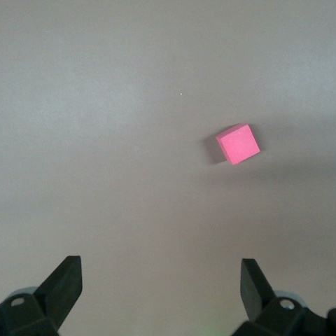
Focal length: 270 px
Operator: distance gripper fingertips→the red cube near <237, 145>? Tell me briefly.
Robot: The distance separating the red cube near <237, 145> from the fingertips is 39.3 centimeters.
